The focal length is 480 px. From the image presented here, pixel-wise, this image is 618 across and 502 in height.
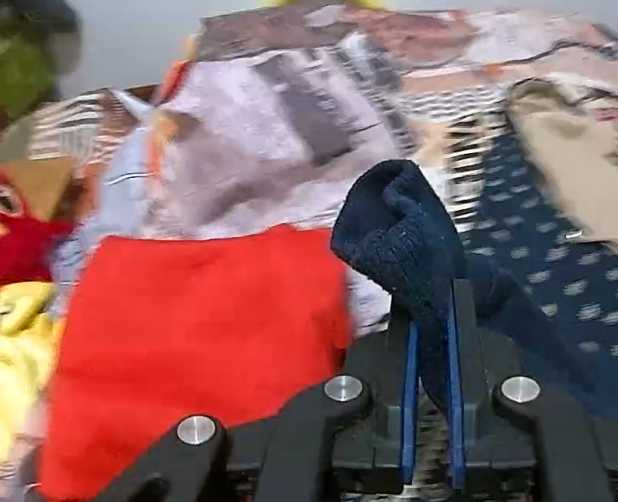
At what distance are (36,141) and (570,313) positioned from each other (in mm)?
1004

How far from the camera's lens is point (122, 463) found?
0.276m

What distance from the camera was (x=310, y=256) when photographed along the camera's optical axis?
0.353m

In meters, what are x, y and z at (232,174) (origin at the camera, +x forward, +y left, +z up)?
(0.510, 0.085, 0.080)

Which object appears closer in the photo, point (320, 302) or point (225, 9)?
point (320, 302)

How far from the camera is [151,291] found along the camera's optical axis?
0.375 m

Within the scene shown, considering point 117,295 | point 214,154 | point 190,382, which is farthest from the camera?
point 214,154

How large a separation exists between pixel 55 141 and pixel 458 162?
79.4cm

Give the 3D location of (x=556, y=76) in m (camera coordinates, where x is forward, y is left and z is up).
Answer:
(0.508, -0.304, 0.216)

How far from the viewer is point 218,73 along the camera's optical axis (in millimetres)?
539

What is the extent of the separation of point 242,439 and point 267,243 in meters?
0.305

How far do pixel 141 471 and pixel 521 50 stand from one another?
70.0 cm

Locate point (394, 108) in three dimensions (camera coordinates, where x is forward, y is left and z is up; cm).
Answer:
(56.7, -10.3, 17.6)

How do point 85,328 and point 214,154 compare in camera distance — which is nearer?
point 85,328

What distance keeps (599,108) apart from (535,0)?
98.5 centimetres

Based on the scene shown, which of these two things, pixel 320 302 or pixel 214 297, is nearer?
pixel 320 302

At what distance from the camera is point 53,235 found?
554 millimetres

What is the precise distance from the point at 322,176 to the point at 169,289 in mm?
226

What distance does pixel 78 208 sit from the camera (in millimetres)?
764

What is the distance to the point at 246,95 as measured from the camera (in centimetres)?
53.2

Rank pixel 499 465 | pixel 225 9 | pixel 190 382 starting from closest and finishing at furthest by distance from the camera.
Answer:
pixel 499 465, pixel 190 382, pixel 225 9

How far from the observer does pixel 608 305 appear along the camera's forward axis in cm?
28.0

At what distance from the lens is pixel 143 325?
35.1 cm
